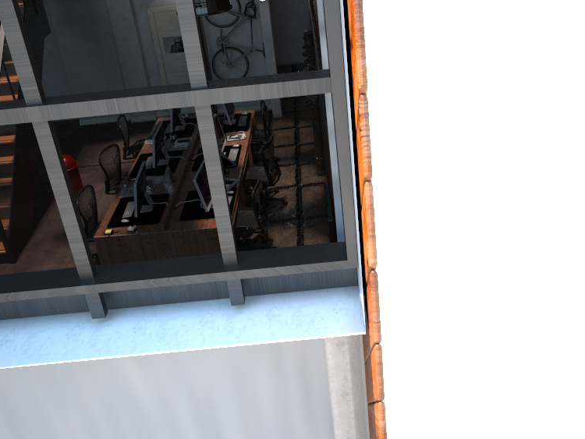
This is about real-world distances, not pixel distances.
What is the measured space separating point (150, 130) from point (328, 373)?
10981mm

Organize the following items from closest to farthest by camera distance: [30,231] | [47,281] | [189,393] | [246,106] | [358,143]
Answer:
[358,143] → [47,281] → [189,393] → [30,231] → [246,106]

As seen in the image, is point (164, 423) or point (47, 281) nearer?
point (47, 281)

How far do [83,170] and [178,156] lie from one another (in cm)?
267

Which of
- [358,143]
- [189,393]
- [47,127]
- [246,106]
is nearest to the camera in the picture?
[358,143]

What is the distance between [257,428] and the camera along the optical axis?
393 cm

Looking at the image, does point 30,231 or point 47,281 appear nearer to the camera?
point 47,281

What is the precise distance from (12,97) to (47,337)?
27.2 ft

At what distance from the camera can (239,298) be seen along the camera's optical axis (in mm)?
3070

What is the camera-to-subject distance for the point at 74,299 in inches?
125

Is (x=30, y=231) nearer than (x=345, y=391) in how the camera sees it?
No

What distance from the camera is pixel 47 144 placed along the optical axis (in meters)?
2.70

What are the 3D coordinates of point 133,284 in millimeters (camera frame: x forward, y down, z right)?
(2963, 278, -673)

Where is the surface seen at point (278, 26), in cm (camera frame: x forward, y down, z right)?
(1649, -462, -32)

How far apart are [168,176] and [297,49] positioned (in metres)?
7.92

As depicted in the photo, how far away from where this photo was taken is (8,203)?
9954 millimetres

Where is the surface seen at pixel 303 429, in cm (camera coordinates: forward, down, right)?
(394, 119, 6)

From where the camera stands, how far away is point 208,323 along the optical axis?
3.04m

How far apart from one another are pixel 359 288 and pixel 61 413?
1.90 m

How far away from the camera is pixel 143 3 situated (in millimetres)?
13448

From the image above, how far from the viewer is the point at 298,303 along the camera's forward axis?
310 cm

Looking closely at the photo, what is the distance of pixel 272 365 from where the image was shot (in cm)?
371

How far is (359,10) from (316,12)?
6009 mm
